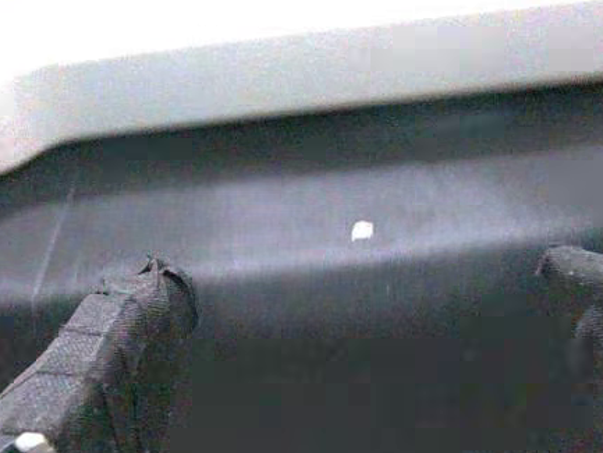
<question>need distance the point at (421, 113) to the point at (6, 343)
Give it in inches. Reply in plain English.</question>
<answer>Straight-line distance, the point at (421, 113) to the point at (6, 343): 6.0 in.</answer>
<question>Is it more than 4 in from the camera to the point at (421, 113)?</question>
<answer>yes</answer>
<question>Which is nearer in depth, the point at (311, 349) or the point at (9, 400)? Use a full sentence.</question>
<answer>Measured from the camera, the closer of the point at (311, 349) and the point at (9, 400) is the point at (9, 400).</answer>
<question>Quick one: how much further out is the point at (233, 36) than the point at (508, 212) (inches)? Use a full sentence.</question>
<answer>The extra depth of the point at (233, 36) over the point at (508, 212) is 1.3 in.</answer>
